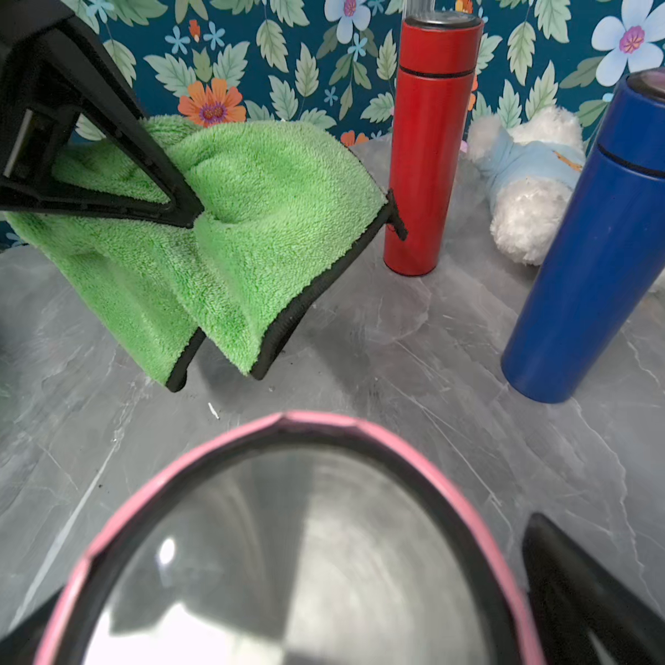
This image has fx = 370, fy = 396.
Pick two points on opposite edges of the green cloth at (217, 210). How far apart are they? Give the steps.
True size ≈ 17.4 cm
Edge pixels: (100, 319), (311, 125)
Size in pixels = √((311 - 100)² + (319 - 125)²) = 287 px
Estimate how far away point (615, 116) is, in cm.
18.7
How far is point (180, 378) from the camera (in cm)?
25.3
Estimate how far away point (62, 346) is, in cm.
37.4
